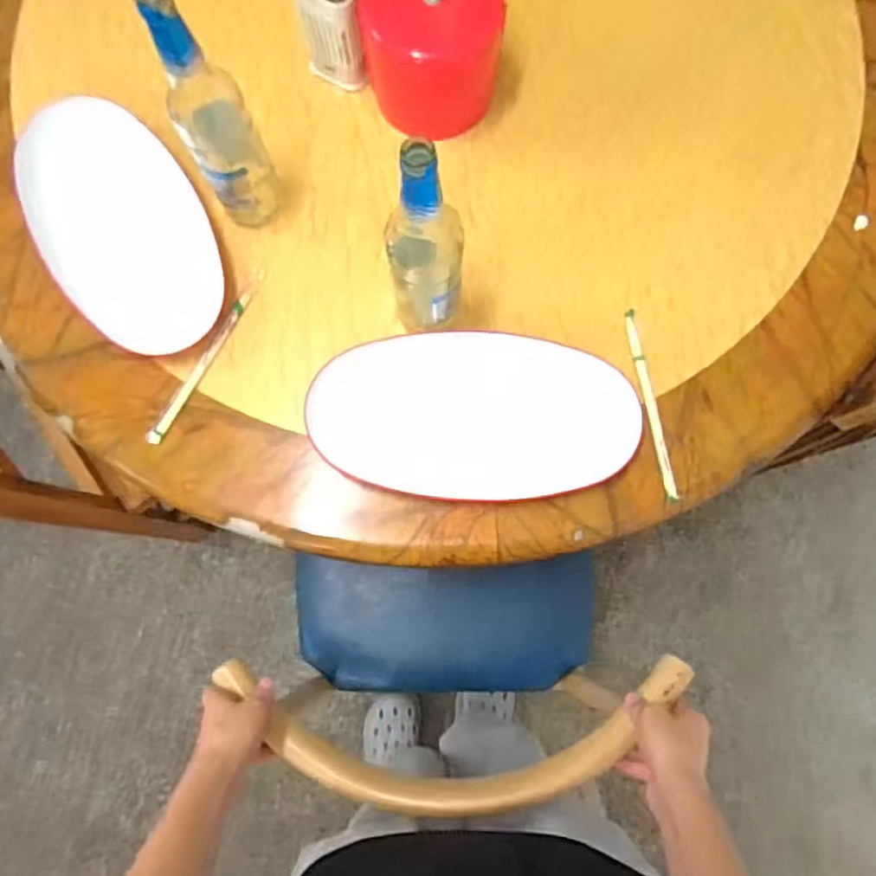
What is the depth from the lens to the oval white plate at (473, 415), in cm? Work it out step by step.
Opposite edges: (303, 415), (642, 415)
Actual span parallel to the image plane ≈ 36.5 cm
Span in pixels = 642 - 303 = 339 px
Focal length ≈ 670 px
Distance from the camera = focal length * actual span / span in pixels = 670 * 36.5 / 339 = 72.1 cm
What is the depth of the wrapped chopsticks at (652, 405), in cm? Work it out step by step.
Opposite edges: (627, 310), (674, 502)
Actual span parallel to the image plane ≈ 21.6 cm
Span in pixels = sqrt((674 - 627)^2 + (502 - 310)^2) = 198 px
Distance from the camera = focal length * actual span / span in pixels = 670 * 21.6 / 198 = 73.1 cm
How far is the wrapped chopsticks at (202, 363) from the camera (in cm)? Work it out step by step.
Opposite edges: (262, 274), (150, 444)
Actual span parallel to the image plane ≈ 22.6 cm
Span in pixels = sqrt((262 - 150)^2 + (444 - 274)^2) = 204 px
Distance from the camera = focal length * actual span / span in pixels = 670 * 22.6 / 204 = 74.2 cm
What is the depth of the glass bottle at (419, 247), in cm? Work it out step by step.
Opposite edges: (423, 140), (423, 331)
Actual span parallel to the image plane ≈ 17.6 cm
Span in pixels = 331 - 140 = 191 px
Distance from the camera = focal length * actual span / span in pixels = 670 * 17.6 / 191 = 61.7 cm
